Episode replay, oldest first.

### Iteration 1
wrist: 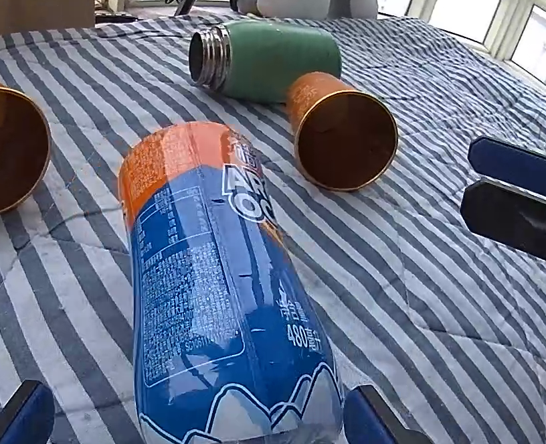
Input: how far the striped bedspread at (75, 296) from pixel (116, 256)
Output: ~31 millimetres
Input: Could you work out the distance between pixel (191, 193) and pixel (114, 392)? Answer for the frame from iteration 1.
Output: Close to 81 millimetres.

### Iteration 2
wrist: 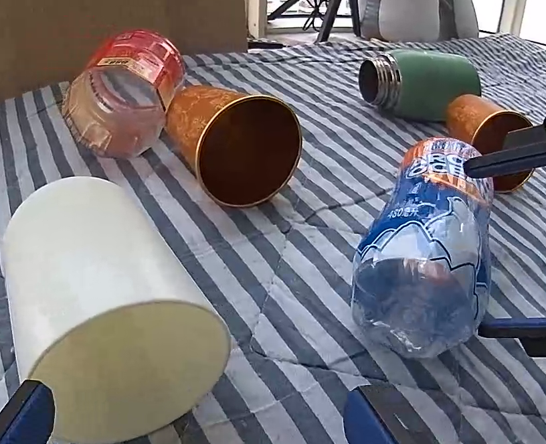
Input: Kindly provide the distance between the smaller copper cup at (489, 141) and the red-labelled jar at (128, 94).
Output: The distance is about 303 millimetres.

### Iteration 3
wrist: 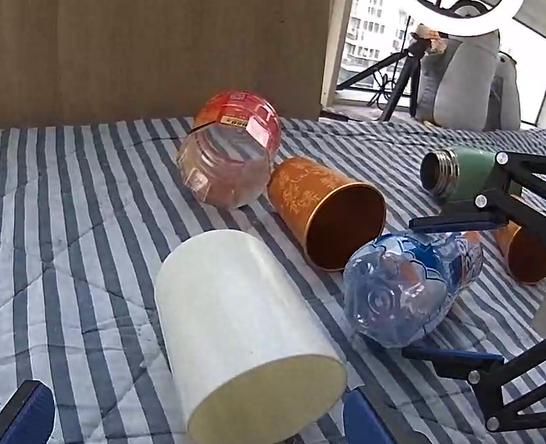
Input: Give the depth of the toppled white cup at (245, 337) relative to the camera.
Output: It's 157 millimetres away.
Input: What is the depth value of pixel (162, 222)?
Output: The depth is 329 millimetres.
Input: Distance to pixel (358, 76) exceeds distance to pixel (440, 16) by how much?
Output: My estimate is 132 millimetres.
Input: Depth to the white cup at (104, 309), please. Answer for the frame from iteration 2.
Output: The white cup at (104, 309) sits about 106 millimetres away.
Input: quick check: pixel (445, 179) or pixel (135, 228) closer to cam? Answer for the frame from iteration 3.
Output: The nearer one is pixel (135, 228).
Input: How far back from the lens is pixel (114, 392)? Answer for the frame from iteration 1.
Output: That's 139 millimetres.
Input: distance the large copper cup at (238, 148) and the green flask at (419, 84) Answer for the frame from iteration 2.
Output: roughly 212 millimetres
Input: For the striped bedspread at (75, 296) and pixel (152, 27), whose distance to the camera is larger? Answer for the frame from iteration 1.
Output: Pixel (152, 27) is farther.
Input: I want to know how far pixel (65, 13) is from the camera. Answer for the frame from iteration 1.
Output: It's roughly 422 millimetres from the lens.
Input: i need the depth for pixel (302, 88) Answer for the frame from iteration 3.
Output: Pixel (302, 88) sits about 604 millimetres away.
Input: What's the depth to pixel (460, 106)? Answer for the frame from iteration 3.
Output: About 756 millimetres.
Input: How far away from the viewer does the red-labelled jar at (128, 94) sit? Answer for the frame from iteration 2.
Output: Close to 274 millimetres.
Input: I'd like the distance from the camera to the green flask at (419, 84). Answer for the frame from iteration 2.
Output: About 372 millimetres.
